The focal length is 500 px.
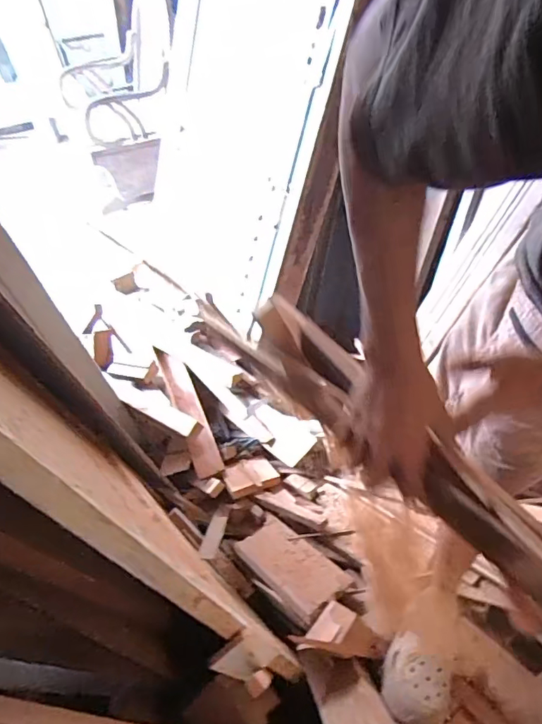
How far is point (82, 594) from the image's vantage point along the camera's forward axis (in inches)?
27.79

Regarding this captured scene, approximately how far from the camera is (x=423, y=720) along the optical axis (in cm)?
81.9

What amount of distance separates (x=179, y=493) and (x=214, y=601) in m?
0.683

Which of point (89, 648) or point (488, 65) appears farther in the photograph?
point (89, 648)

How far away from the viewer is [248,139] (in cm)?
159.4

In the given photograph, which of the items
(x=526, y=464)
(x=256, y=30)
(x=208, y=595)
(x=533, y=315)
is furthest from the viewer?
(x=256, y=30)

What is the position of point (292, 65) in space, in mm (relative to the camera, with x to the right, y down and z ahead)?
(73, -803, 1385)

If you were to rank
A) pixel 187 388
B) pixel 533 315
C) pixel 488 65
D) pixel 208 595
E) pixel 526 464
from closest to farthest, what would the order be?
pixel 488 65
pixel 533 315
pixel 526 464
pixel 208 595
pixel 187 388

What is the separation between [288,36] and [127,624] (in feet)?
4.615

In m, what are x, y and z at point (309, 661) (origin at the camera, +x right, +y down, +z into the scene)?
(0.087, 0.618, 0.995)

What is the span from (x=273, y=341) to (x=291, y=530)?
0.797m

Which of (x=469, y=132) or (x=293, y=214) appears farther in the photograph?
(x=293, y=214)

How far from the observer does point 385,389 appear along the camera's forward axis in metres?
0.425

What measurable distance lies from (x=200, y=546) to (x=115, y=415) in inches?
21.27

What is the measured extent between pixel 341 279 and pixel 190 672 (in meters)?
1.278

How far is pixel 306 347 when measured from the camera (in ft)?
1.873

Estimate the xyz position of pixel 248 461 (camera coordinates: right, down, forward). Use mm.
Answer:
(-53, 299, 1460)

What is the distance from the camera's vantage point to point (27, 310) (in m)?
1.317

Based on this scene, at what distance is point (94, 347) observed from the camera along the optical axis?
5.715 ft

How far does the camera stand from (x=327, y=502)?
130.3cm

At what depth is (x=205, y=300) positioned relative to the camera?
6.134 feet

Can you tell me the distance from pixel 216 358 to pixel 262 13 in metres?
0.970
